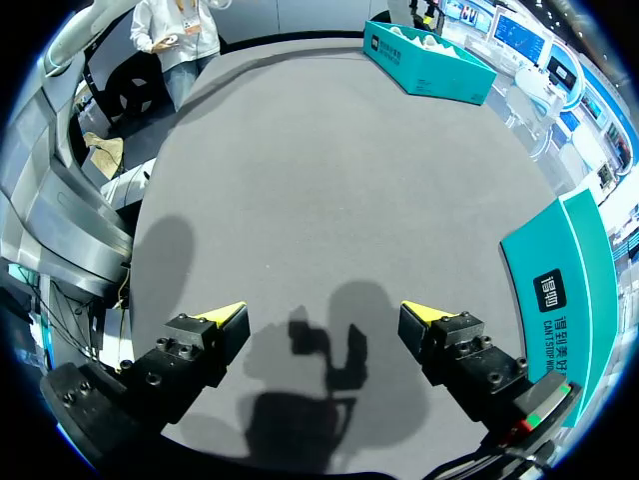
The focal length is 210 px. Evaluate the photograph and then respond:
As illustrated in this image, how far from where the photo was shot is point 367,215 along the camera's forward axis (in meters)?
0.280

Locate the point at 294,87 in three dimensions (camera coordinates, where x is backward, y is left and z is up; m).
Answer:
(-0.432, 0.073, 0.351)

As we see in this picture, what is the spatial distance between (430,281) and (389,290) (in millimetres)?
58

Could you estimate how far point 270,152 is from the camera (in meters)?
0.332

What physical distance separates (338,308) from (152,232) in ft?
1.048

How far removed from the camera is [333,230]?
10.67 inches

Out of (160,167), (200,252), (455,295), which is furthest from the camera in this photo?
(160,167)

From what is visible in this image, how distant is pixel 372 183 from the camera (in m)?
0.303

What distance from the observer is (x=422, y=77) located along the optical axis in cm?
37.8

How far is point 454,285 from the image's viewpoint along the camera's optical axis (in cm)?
23.6

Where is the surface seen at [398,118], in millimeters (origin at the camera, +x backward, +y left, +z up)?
(-376, -156, 232)

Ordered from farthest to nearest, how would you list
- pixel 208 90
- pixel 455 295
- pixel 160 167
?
pixel 208 90 > pixel 160 167 > pixel 455 295

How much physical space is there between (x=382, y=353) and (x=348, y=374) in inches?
1.79

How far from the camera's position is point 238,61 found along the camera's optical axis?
1.860ft

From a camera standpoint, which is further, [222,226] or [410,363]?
[222,226]

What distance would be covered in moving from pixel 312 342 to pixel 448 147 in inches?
16.22

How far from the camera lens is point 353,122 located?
1.200 ft

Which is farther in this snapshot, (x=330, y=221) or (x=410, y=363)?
(x=330, y=221)

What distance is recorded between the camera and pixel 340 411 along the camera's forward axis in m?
0.175

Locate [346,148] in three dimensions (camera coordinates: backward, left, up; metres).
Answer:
(-0.333, -0.038, 0.136)

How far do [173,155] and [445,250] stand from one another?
20.79 inches

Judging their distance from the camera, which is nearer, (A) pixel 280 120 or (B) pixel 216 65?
(A) pixel 280 120

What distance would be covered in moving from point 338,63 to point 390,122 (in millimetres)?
346
